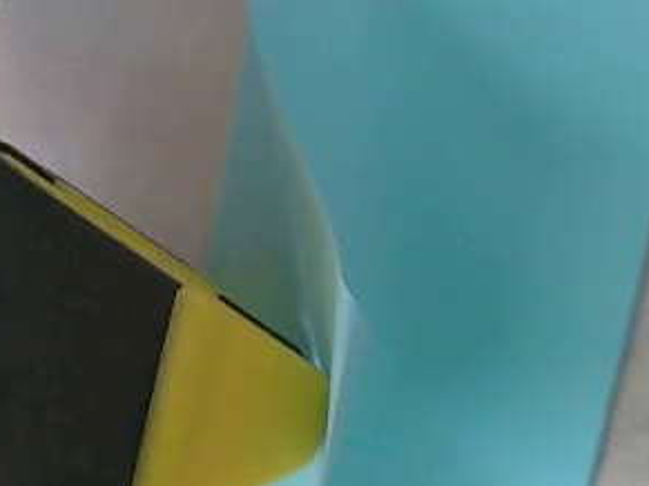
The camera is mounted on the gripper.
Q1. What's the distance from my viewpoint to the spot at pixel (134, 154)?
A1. About 21.6 centimetres from the camera.

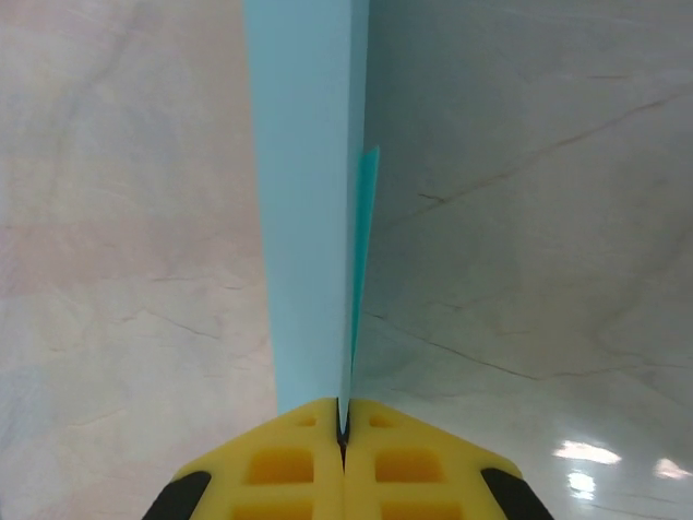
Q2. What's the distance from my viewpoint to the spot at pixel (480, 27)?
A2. About 10.4 centimetres from the camera.

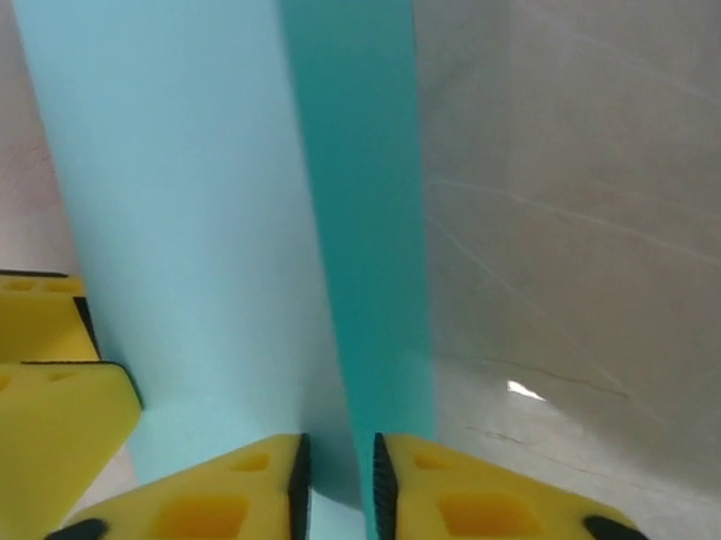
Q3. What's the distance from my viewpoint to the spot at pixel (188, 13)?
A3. About 7.5 centimetres from the camera.

